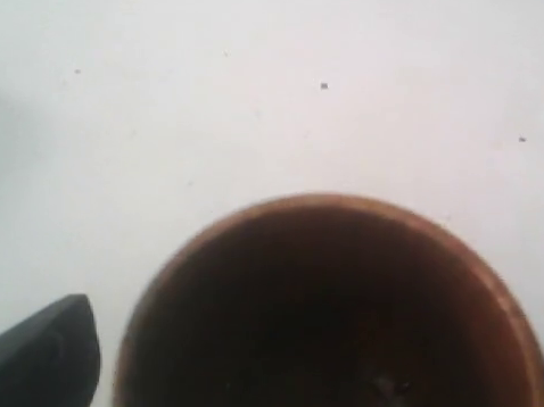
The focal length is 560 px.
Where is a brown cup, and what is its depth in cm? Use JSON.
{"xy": [326, 352], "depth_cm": 15.6}
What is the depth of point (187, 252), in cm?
10.1
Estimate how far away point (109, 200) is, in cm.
19.1
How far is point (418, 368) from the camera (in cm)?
14.4
